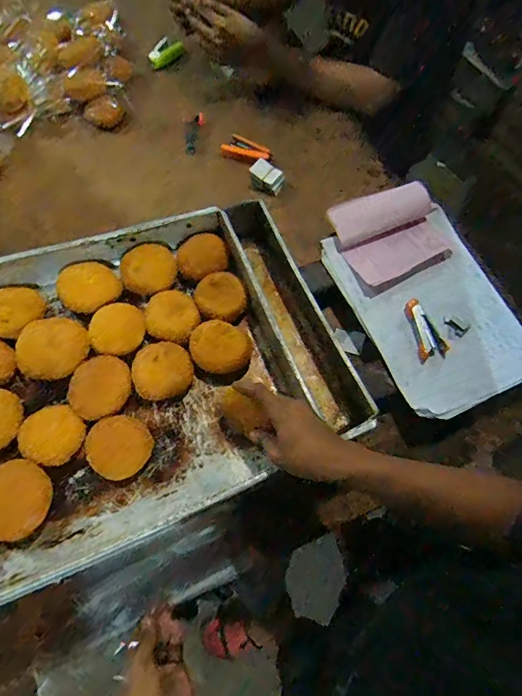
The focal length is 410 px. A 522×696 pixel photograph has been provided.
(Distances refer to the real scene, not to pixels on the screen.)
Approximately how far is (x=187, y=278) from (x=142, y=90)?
493 millimetres

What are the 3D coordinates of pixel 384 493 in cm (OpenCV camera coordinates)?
(13.0, 15.3, 42.1)

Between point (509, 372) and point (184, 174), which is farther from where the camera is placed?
point (184, 174)

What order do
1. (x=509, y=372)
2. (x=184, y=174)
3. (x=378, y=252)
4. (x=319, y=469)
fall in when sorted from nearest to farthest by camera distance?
1. (x=319, y=469)
2. (x=509, y=372)
3. (x=378, y=252)
4. (x=184, y=174)

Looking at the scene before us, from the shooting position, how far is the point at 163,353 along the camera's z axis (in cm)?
55.6

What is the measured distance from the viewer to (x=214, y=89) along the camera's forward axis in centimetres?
82.7

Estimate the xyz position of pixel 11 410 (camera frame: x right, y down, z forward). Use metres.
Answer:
(-0.301, 0.077, 0.524)

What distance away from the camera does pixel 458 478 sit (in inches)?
16.28

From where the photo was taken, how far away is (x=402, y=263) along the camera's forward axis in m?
0.648

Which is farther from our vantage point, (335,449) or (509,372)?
(509,372)

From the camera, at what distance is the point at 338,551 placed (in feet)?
1.690

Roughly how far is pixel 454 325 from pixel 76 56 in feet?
2.911

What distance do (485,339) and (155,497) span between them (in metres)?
0.505

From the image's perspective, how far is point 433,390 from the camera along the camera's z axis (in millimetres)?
556

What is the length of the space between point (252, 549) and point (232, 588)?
51 mm

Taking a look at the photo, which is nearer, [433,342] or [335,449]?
[335,449]

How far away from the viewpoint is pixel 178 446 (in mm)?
536

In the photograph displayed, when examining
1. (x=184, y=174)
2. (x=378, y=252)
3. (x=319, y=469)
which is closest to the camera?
(x=319, y=469)

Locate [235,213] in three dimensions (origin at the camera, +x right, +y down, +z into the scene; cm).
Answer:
(-3.8, -20.5, 63.7)

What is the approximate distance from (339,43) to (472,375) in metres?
0.845

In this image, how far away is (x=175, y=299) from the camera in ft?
1.972

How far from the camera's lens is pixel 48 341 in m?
0.547

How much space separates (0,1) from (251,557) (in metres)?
1.393
